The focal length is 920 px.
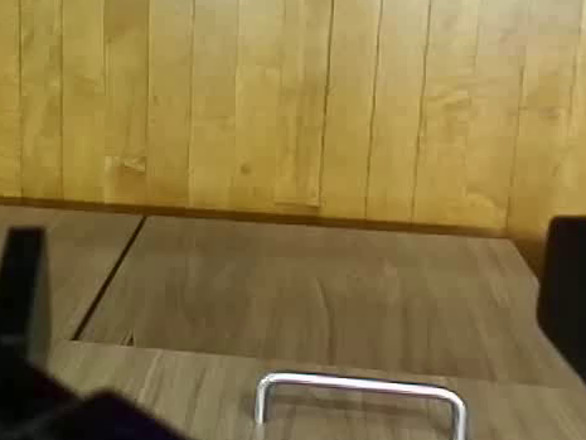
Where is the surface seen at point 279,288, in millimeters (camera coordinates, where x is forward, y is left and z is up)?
(950, 16, -68)

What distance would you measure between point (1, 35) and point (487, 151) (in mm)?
646

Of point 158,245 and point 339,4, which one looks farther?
point 339,4

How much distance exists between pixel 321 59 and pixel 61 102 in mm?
349

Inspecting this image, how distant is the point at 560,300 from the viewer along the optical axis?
163 millimetres

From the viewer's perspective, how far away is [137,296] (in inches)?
35.23

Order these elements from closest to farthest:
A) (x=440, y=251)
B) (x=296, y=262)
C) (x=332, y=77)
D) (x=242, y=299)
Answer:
(x=242, y=299) → (x=296, y=262) → (x=440, y=251) → (x=332, y=77)

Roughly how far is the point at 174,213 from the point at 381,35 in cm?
35.5

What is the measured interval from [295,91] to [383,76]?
111 millimetres

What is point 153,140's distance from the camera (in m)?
1.21

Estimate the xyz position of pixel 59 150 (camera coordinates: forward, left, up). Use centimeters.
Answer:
(121.9, 31.6, 9.3)

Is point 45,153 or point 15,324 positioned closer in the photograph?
point 15,324

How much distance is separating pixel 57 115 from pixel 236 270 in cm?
38.7

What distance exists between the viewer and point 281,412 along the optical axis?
521 millimetres

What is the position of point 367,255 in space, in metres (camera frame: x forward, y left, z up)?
(1.066, -0.079, -0.038)

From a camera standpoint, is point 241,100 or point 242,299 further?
point 241,100

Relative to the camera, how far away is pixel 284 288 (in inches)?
37.43

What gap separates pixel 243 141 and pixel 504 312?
1.391 ft

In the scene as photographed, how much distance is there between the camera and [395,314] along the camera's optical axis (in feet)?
2.99

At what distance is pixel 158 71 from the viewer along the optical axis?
1.19 meters

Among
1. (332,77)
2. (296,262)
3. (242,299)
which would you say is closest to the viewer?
(242,299)

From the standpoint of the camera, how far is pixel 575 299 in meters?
0.16

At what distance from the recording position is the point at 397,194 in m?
1.24
